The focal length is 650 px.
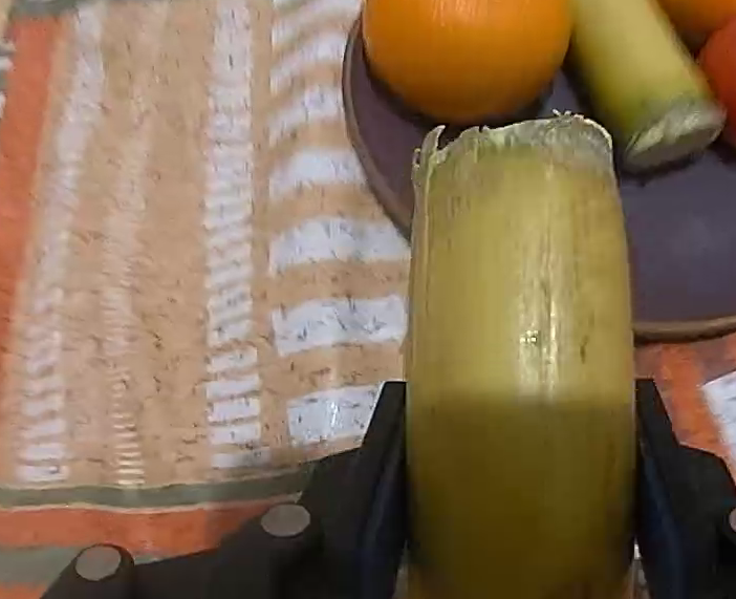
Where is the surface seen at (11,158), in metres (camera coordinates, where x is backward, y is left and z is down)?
(-0.215, 0.139, -0.048)

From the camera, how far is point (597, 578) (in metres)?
0.089

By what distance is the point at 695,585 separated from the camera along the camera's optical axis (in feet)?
0.221

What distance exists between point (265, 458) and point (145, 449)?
0.036m

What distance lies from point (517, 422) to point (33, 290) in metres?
0.169

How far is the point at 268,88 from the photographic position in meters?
0.221

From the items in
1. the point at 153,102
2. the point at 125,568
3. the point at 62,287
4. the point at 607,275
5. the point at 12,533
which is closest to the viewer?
the point at 125,568

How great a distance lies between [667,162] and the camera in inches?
7.61

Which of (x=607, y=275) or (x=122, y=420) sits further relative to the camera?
(x=122, y=420)

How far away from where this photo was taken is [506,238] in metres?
0.098

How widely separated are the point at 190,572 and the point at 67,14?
242 mm

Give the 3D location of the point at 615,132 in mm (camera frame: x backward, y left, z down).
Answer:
(-187, -77, -52)

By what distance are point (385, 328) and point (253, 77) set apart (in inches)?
4.32

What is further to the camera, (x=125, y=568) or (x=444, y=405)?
(x=444, y=405)

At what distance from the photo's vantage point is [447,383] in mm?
99

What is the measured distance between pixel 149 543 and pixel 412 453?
3.94 inches

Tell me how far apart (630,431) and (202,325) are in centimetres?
12.9

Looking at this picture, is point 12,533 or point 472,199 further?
point 12,533

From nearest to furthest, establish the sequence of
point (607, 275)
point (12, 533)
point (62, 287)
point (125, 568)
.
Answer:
1. point (125, 568)
2. point (607, 275)
3. point (12, 533)
4. point (62, 287)

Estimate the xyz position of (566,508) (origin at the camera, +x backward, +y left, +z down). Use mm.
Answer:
(-90, -28, 32)

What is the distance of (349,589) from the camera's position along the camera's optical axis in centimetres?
7.7

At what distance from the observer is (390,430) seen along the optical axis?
0.109 meters

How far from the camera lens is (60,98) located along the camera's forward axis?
8.82 inches
